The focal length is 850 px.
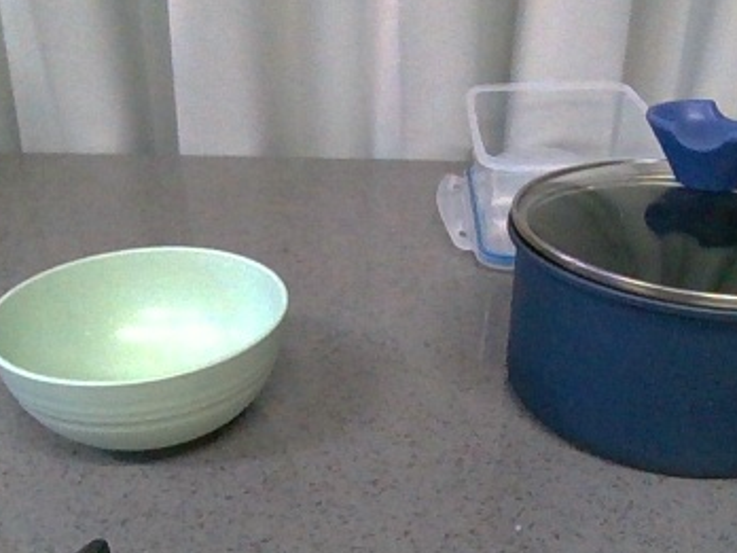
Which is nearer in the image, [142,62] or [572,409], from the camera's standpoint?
[572,409]

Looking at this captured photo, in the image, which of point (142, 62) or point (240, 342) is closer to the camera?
point (240, 342)

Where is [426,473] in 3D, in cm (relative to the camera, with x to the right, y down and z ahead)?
(2.5, 8.6, 36.2)

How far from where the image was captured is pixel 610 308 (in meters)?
0.336

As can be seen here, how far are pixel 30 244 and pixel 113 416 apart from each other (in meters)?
0.312

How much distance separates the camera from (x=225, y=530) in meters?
0.329

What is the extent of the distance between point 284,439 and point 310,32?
47.7 centimetres

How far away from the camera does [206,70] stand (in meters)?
0.768

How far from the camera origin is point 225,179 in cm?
72.7

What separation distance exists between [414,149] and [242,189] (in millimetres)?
167

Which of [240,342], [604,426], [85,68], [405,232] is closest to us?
[604,426]

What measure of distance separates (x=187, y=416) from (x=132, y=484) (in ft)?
0.136

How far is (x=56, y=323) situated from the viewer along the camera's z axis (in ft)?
1.357

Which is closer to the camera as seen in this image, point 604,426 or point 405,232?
point 604,426

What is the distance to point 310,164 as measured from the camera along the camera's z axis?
2.512 ft

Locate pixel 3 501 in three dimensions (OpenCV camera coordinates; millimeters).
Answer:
(-153, 94, 345)

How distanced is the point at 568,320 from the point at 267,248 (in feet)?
0.938

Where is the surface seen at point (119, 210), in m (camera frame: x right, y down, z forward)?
(-0.193, -0.050, 0.666)

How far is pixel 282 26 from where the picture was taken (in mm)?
762

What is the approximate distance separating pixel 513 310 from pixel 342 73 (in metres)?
0.423

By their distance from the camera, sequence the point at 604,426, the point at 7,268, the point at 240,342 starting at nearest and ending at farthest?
the point at 604,426, the point at 240,342, the point at 7,268

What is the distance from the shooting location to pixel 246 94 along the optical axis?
2.547 feet

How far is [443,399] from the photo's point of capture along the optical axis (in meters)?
0.416
